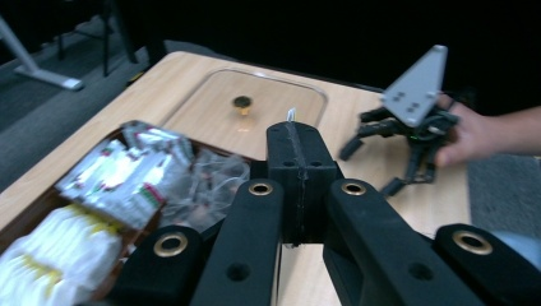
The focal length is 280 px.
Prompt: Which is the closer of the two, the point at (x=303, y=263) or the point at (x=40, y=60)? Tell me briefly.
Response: Should be the point at (x=303, y=263).

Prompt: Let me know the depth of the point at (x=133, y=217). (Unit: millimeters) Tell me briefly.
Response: Around 318 millimeters.

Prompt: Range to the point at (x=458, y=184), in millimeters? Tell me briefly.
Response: Maybe 381 millimeters.

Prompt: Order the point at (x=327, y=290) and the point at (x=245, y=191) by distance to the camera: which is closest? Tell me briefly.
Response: The point at (x=245, y=191) is closer.

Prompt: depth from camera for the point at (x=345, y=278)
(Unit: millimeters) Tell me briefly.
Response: The camera is 73 millimeters from the point at (x=345, y=278).

